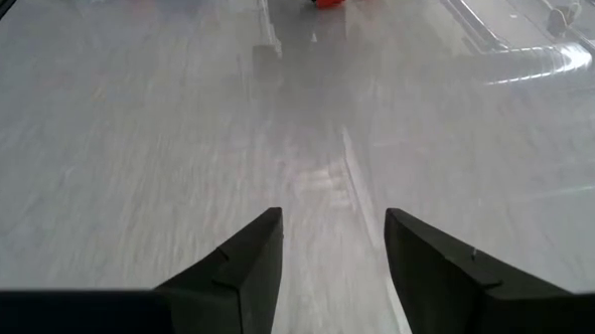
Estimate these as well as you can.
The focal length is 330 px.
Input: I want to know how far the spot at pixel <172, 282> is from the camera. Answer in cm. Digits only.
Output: 6.1
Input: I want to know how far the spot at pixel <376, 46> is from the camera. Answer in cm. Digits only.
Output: 33.8
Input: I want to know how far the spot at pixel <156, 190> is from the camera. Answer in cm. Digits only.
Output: 23.4
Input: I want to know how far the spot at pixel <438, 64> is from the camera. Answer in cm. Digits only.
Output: 31.9
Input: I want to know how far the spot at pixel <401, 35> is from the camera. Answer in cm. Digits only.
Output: 35.0
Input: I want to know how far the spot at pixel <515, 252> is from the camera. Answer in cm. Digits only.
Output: 20.3
